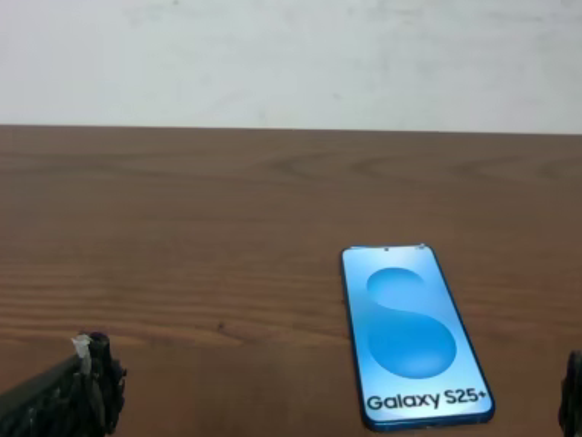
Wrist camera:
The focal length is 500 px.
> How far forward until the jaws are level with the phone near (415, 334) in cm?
17.8 centimetres
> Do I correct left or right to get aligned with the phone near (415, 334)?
right
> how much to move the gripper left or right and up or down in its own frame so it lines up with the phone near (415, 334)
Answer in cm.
4.5 centimetres right, 13.9 centimetres down
